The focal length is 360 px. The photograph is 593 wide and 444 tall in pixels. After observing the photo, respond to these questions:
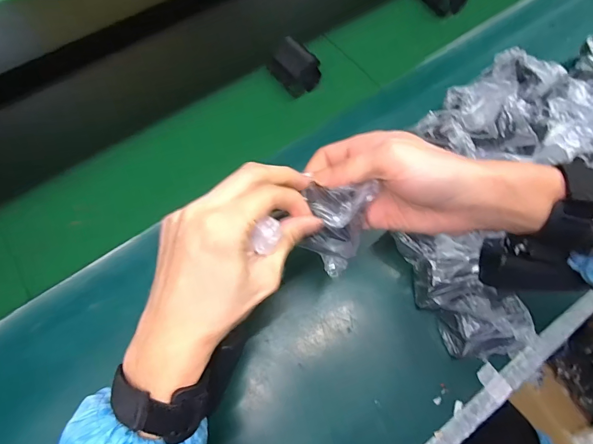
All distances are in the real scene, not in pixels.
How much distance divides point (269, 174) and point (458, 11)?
0.501m

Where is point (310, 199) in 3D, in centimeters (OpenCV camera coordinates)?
(1.1, -1.7, 27.2)

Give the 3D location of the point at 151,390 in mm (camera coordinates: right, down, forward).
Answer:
(-86, 101, 214)

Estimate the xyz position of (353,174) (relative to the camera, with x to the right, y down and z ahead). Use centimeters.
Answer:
(4.2, -3.5, 26.2)

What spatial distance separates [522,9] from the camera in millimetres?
542

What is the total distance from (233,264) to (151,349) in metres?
0.074

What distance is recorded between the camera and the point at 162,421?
0.700 feet

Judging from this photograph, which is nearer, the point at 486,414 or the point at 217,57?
the point at 486,414

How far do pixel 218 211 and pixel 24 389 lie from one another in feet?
1.035

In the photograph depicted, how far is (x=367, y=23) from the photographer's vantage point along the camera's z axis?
61.8 centimetres

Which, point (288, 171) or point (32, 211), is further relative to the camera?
point (32, 211)

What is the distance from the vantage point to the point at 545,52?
51.6cm

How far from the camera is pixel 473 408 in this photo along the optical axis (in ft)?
1.131

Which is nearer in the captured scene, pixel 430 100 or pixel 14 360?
pixel 14 360

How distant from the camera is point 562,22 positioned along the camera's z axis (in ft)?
1.767

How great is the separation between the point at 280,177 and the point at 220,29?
54.0 centimetres

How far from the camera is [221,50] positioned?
2.250 ft

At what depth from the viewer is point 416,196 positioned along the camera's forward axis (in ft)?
0.822

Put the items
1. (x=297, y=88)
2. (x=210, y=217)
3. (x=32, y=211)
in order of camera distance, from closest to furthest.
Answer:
1. (x=210, y=217)
2. (x=32, y=211)
3. (x=297, y=88)

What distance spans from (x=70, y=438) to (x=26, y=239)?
27.6cm

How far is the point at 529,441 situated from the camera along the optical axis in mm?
468

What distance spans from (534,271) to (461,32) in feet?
1.482

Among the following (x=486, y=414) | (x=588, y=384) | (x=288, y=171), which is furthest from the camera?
(x=588, y=384)
